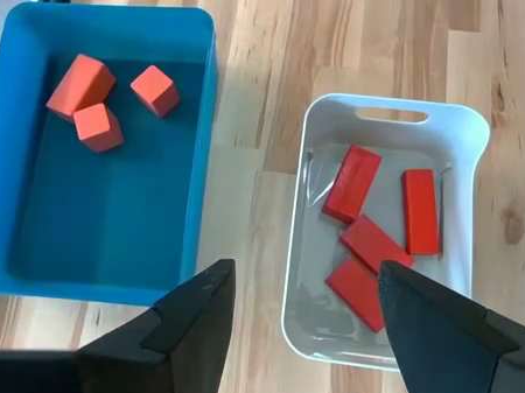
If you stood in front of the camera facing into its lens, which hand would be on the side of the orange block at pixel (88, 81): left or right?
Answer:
right
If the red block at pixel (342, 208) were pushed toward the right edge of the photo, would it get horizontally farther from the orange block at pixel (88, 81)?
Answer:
yes
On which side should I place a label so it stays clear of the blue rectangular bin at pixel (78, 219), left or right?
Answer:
right
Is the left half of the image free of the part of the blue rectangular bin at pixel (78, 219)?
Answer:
no
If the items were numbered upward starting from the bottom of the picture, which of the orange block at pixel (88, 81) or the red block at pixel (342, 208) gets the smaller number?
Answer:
the red block
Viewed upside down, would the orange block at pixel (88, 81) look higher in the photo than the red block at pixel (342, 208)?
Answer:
no
